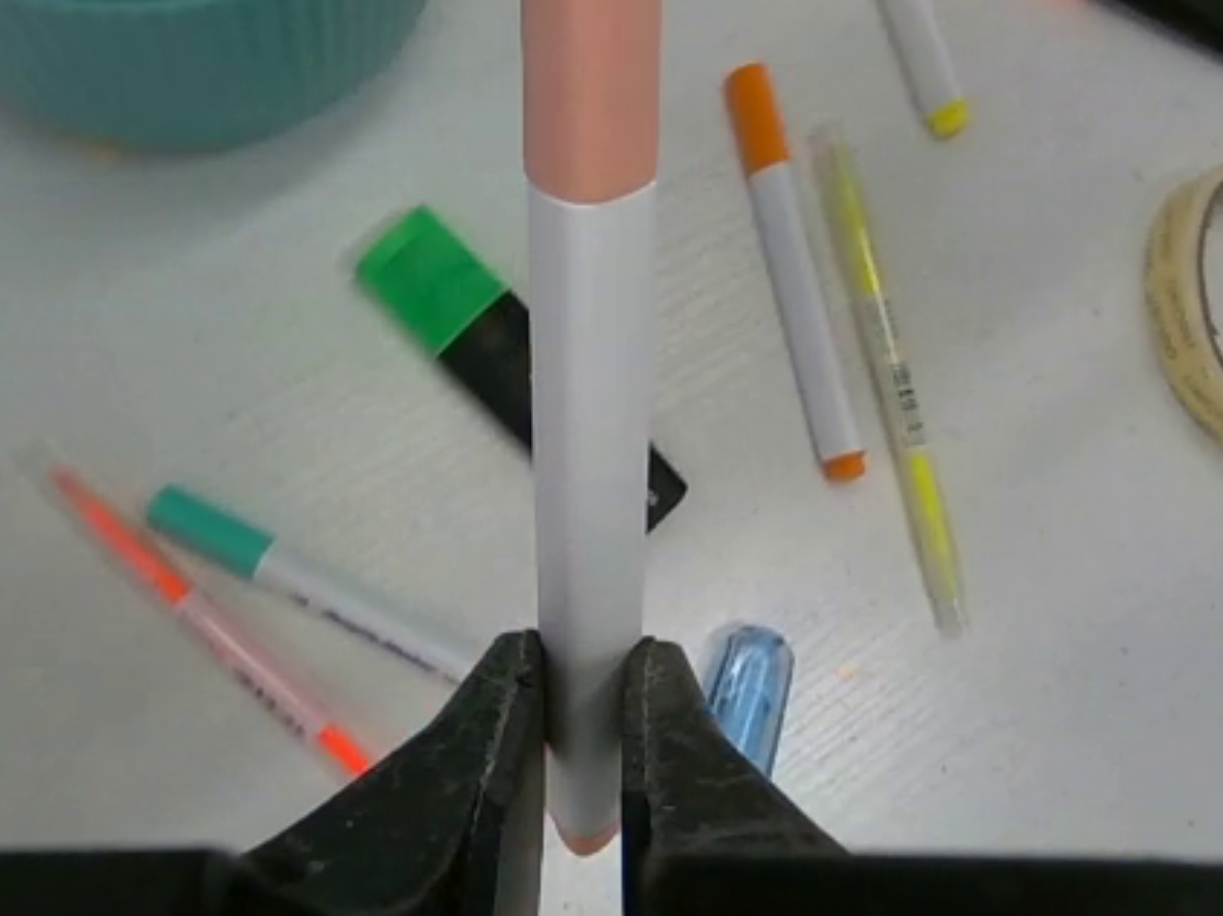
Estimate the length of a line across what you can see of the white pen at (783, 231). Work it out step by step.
True span ≈ 12.3 cm
Edges: (744, 68), (845, 481)
Apparent span = sqrt((845 - 744)^2 + (481 - 68)^2) = 425 px
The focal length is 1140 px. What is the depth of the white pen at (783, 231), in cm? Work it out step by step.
Depth = focal length * true span / apparent span = 1140 * 12.3 / 425 = 33.0 cm
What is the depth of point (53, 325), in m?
0.290
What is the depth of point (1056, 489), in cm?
34.9
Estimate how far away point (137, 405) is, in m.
0.293
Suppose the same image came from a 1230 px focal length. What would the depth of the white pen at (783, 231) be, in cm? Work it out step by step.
Depth = focal length * true span / apparent span = 1230 * 12.3 / 425 = 35.6 cm
